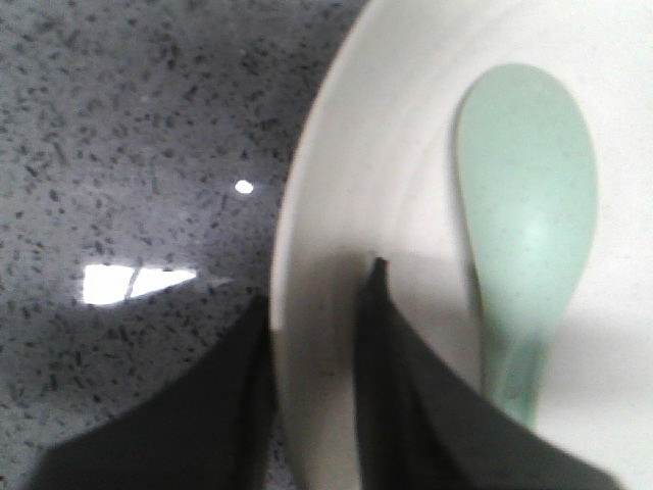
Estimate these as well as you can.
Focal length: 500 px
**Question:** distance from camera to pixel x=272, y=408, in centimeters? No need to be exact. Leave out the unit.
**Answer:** 11

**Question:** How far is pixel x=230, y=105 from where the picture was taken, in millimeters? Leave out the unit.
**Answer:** 127

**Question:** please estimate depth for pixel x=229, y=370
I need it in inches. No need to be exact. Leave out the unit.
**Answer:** 3

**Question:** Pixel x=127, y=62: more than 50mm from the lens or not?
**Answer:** yes

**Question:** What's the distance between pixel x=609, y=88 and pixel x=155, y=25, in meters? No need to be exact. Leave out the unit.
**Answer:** 0.12

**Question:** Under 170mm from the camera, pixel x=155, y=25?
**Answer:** yes

